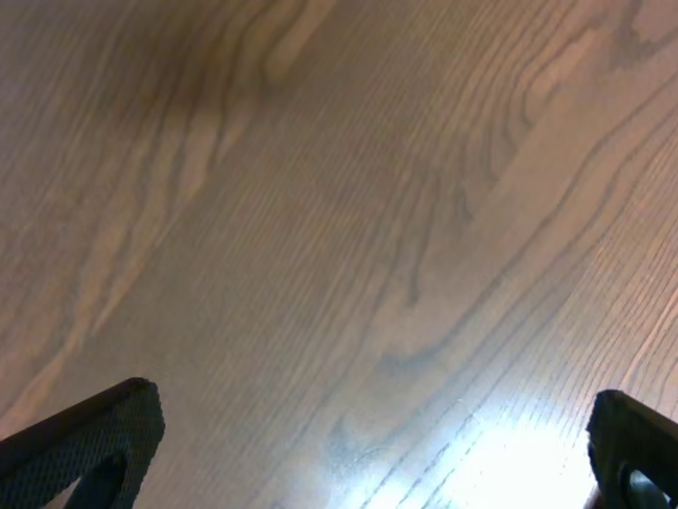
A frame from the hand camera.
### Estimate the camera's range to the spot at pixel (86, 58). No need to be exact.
35 centimeters.

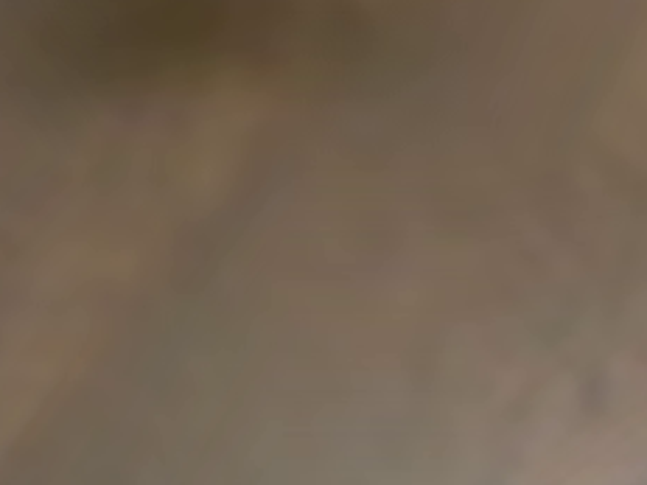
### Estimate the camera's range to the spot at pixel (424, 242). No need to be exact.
37 centimeters.

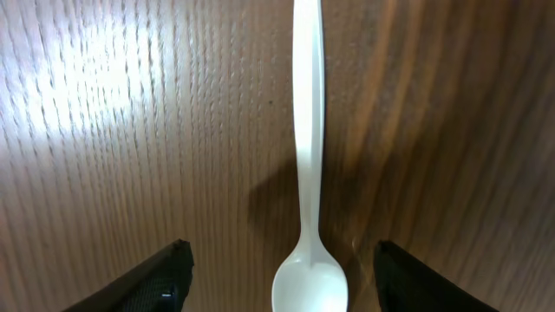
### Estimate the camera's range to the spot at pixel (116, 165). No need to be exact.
12 centimeters.

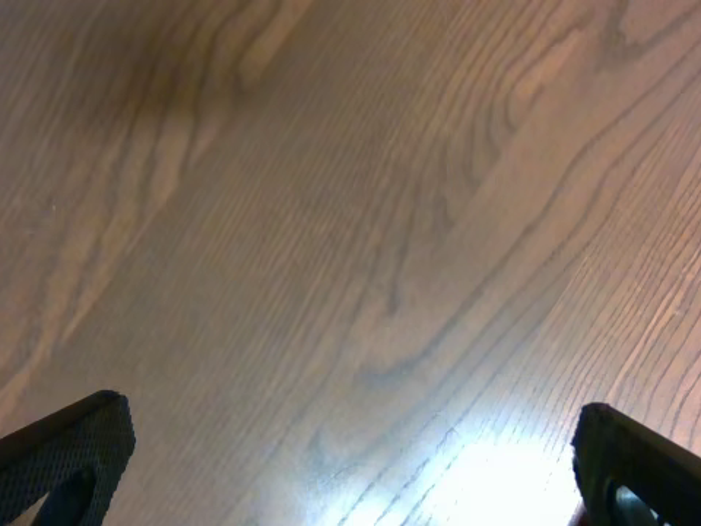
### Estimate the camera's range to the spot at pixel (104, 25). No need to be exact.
34 centimeters.

